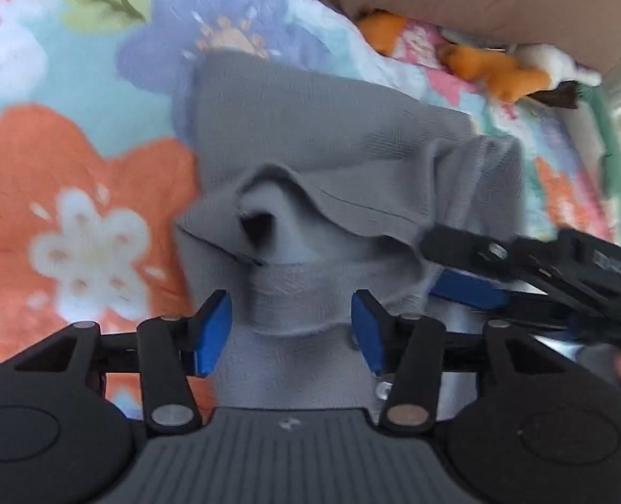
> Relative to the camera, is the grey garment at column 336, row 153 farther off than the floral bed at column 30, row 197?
Yep
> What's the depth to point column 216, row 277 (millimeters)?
~181 millimeters
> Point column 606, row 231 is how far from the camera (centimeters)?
~58.4 centimeters
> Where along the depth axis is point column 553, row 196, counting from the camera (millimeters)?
~478 millimeters
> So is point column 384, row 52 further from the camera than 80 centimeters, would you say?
Nope
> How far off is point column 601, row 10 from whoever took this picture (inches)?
~14.6 inches
